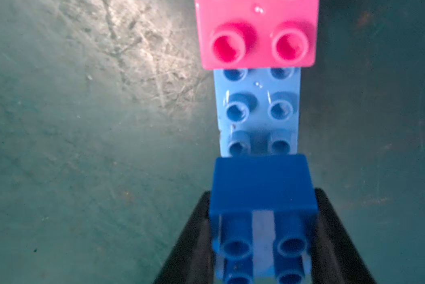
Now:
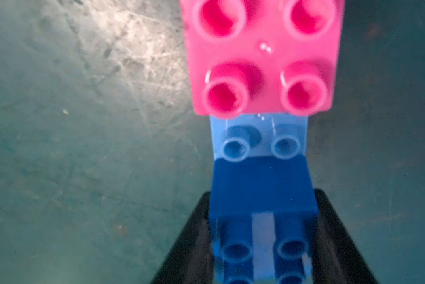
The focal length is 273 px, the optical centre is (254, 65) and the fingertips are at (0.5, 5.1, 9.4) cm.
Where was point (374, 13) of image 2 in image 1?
[365, 3]
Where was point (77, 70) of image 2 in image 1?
[104, 39]
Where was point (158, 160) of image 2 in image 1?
[168, 129]
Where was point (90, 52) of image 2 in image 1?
[117, 23]
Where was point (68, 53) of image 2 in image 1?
[98, 23]
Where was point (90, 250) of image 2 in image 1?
[97, 216]
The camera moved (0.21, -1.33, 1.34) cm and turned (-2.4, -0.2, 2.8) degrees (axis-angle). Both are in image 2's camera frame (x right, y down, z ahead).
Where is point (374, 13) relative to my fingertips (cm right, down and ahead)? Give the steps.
In image 1: (365, 3)
Lens distortion: small
Corrected for the turn = (365, 3) rotated by (2.4, 0.2, -2.8) degrees = (364, -15)
Disparity in y = -15 − 13 = -28 px
Pixels from centre = -15 − 65 = -80 px
Depth = (focal length × move down − pixels from centre × move ahead) / disparity = (273 × (-1.33) − (-80) × 1.34) / (-28) = (-363.09 − (-107.2)) / (-28) = -255.89 / (-28) = 9.1 cm
Right of the camera = (x − centre x) × depth / focal length = (374 − 254) × 9.1 / 273 = 4.0 cm
Down from the camera = (y − centre y) × depth / focal length = (13 − 65) × 9.1 / 273 = -1.7 cm
From the fingertips = (right, down, depth) − fingertips = (4.0, -1.7, 9.1) − (0.5, 5.1, 9.4) = (3.5, -6.8, -0.3) cm
Would the fingertips close on that exact spot? no
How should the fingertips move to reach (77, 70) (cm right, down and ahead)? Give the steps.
In image 1: (104, 39)
Lens distortion: small
Corrected for the turn = (104, 39) rotated by (2.4, 0.2, -2.8) degrees = (103, 35)
Disparity in y = 35 − 70 = -35 px
Pixels from centre = 35 − 65 = -30 px
Depth = (focal length × move down − pixels from centre × move ahead) / disparity = (273 × (-1.33) − (-30) × 1.34) / (-35) = (-363.09 − (-40.2)) / (-35) = -322.89 / (-35) = 9.2 cm
Right of the camera = (x − centre x) × depth / focal length = (77 − 254) × 9.2 / 273 = -6.0 cm
Down from the camera = (y − centre y) × depth / focal length = (70 − 65) × 9.2 / 273 = 0.2 cm
From the fingertips = (right, down, depth) − fingertips = (-6.0, 0.2, 9.2) − (0.5, 5.1, 9.4) = (-6.5, -4.9, -0.2) cm
Would the fingertips close on that exact spot? no
